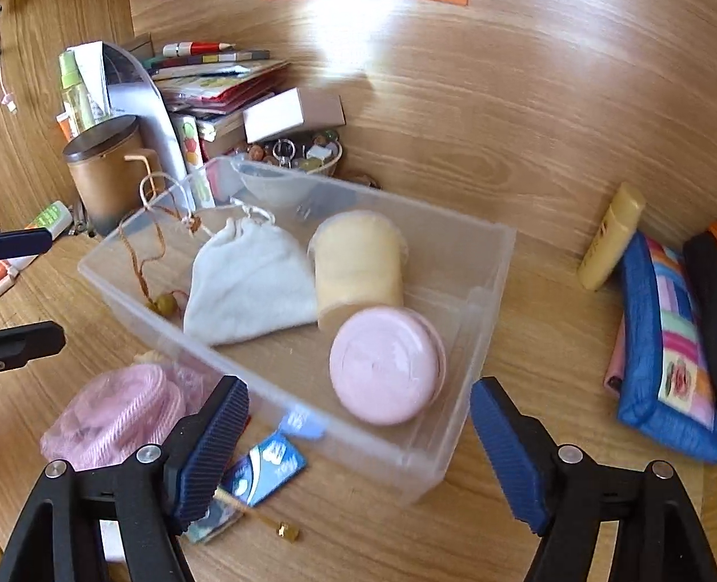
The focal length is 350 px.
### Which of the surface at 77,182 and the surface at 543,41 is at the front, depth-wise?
The surface at 543,41.

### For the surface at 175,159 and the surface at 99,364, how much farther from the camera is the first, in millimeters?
88 mm.

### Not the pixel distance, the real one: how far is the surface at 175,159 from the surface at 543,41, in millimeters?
360 mm.

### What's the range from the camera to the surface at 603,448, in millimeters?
183 mm.

